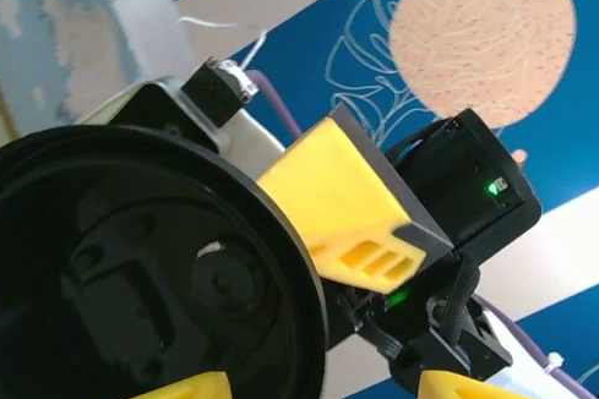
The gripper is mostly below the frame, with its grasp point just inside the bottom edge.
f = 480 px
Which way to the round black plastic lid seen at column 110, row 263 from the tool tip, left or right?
Left

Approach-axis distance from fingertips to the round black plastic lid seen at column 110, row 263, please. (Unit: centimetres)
3.1 centimetres

